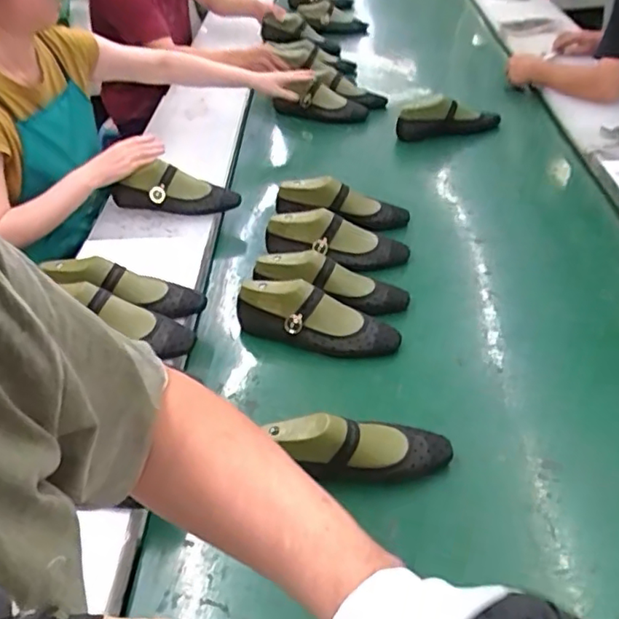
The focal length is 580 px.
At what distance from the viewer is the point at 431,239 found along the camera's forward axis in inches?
48.51

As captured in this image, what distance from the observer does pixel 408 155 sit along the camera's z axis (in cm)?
167.0

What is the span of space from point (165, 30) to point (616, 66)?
1466 mm

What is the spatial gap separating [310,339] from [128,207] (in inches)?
23.00

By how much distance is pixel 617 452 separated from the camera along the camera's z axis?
821 mm

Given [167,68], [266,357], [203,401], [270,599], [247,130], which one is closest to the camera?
[203,401]

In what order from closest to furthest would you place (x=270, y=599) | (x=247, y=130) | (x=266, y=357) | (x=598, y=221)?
(x=270, y=599), (x=266, y=357), (x=598, y=221), (x=247, y=130)

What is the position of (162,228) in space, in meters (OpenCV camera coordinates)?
(-0.314, -0.173, 1.237)

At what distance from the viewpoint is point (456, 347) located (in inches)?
38.89

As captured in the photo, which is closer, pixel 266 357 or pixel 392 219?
pixel 266 357

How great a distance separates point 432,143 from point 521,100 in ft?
1.762

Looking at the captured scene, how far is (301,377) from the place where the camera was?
38.28 inches

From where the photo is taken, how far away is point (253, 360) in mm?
1036

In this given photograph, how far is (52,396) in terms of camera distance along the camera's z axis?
0.251m

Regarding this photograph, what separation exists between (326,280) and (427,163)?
823mm

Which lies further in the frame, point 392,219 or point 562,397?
point 392,219

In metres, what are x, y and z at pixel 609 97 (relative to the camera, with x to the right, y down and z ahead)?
(0.867, -0.614, 1.680)

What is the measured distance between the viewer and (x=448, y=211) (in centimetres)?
131.6

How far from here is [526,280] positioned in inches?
42.28

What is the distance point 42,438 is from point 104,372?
93 millimetres

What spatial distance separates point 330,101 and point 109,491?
165.8 cm

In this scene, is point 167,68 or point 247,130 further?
point 247,130

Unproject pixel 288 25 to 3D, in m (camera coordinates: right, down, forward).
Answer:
(-0.078, -1.072, 2.195)
